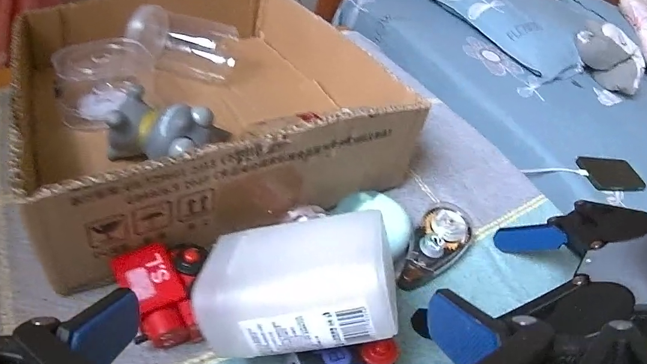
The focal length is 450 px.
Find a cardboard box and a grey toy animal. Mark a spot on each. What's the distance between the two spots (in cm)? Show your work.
Cardboard box: at (90, 207), depth ≈ 19.0 cm
Grey toy animal: at (173, 131), depth ≈ 25.5 cm
Gap across the image ≈ 4.8 cm
Depth gap = 25.5 - 19.0 = 6.5 cm
Distance = √(gap across the image² + depth gap²) = √(4.8² + 6.5²) = 8.1 cm
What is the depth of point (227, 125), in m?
0.322
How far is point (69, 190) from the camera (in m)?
0.178
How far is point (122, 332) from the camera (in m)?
0.114
